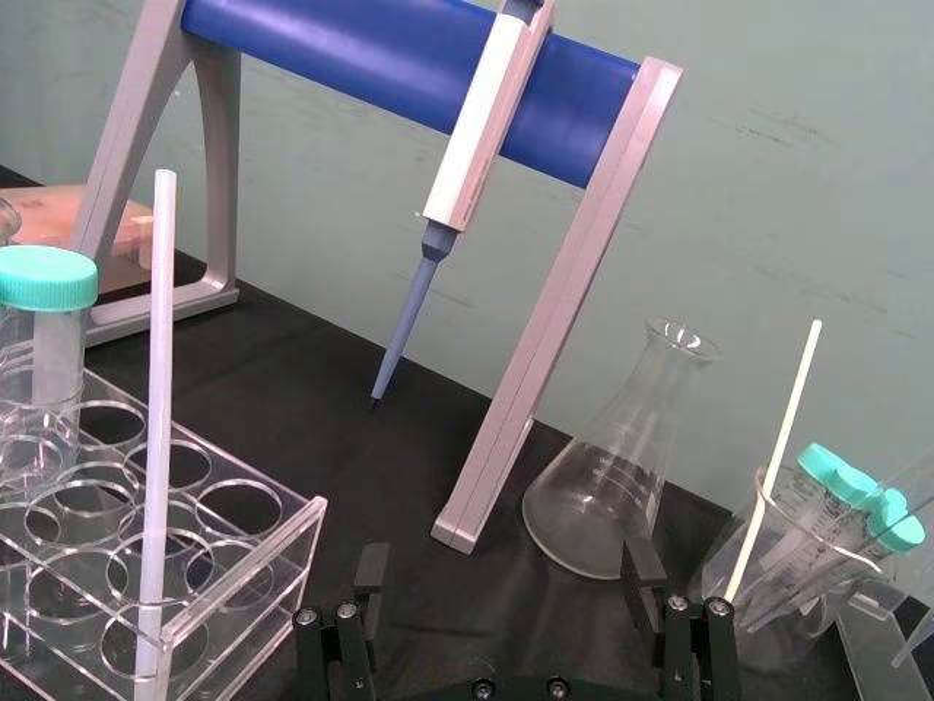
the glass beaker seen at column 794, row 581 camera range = 28.8 cm
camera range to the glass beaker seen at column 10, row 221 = 24.6 cm
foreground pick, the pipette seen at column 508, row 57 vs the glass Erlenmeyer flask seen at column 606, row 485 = The pipette
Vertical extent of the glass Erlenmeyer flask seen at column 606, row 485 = 14.6 cm
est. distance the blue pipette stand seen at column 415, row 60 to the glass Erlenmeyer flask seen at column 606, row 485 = 25.5 cm
